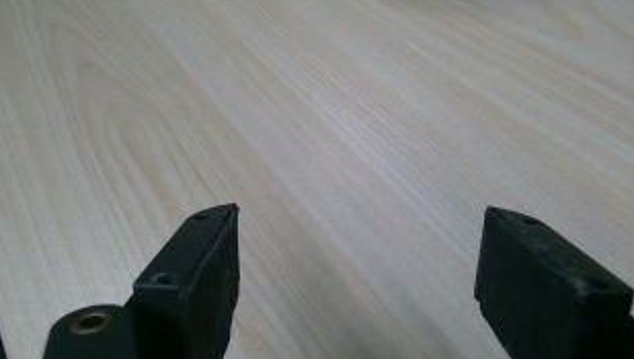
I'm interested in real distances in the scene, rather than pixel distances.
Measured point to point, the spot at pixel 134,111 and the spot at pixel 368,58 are 4.1 inches apart.
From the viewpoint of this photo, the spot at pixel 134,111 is 7.6 inches away.
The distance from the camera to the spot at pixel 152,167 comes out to 6.9 inches.
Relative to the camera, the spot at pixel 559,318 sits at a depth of 2.7 inches.
